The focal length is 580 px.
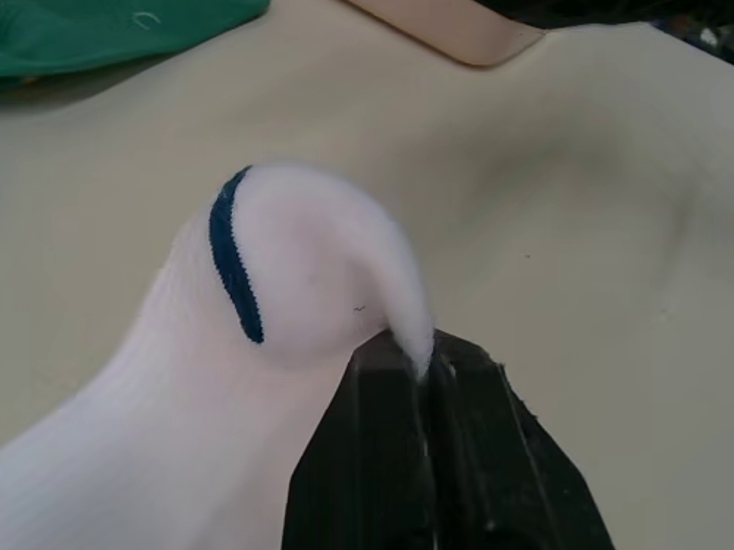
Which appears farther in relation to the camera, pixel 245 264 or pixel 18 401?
pixel 18 401

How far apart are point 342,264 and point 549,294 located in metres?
0.141

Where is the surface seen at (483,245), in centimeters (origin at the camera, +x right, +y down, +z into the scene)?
(4.5, -1.1, 22.5)

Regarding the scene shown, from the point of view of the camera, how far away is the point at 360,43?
1.077 ft

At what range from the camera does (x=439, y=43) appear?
13.17 inches

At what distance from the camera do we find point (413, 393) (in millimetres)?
71

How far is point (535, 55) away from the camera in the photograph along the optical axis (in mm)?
389

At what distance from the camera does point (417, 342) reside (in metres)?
0.081

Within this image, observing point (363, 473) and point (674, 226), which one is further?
point (674, 226)

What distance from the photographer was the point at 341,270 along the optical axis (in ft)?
0.303

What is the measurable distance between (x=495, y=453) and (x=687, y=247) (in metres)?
0.250

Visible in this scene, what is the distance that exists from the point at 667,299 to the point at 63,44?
257mm

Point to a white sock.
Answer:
[184,426]

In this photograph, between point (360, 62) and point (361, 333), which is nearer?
point (361, 333)

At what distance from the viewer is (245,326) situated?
9.9cm

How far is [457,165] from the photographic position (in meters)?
0.262

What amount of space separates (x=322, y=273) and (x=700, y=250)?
0.243m

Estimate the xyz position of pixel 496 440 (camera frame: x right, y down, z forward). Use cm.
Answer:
(1.5, 1.9, 6.5)
